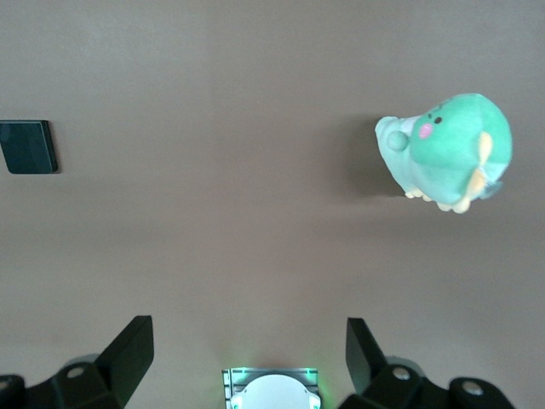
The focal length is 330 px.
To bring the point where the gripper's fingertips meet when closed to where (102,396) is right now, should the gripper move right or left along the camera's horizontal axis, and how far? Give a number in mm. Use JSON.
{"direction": "left", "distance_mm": 40}

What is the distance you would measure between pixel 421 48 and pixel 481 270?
402 millimetres

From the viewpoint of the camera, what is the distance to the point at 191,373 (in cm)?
68.6

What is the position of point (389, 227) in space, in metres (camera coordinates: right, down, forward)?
(0.198, 0.037, 0.568)

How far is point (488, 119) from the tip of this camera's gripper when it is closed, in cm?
33.1

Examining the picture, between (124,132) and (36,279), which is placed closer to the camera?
(124,132)

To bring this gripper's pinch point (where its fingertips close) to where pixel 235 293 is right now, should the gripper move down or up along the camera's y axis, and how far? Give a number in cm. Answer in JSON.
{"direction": "down", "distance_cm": 10.4}

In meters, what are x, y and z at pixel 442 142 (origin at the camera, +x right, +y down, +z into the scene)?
(0.183, -0.069, 0.357)

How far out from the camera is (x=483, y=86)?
490 millimetres

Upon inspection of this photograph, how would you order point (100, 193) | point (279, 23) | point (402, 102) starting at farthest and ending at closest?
point (100, 193) → point (402, 102) → point (279, 23)

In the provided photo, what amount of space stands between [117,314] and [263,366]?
31.1 cm

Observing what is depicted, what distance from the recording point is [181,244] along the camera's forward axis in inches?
22.98

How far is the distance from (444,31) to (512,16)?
0.301 feet

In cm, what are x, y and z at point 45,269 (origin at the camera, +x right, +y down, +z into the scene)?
(-42.4, 11.8, 60.4)

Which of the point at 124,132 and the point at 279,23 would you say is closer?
the point at 279,23

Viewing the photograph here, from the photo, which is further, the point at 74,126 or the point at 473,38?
the point at 74,126

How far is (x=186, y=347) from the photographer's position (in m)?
0.66

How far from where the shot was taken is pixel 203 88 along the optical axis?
0.49 meters

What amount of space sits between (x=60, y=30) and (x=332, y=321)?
65.7 centimetres

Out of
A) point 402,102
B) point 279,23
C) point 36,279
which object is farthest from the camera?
point 36,279

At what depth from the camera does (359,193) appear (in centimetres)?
54.8

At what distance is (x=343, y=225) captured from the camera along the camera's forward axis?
56.7 cm

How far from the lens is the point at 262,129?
0.52m

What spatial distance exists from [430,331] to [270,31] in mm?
610

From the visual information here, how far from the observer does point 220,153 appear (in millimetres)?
529

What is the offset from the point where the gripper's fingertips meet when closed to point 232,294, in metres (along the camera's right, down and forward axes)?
(-0.067, 0.106, 0.454)

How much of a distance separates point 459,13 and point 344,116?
208mm
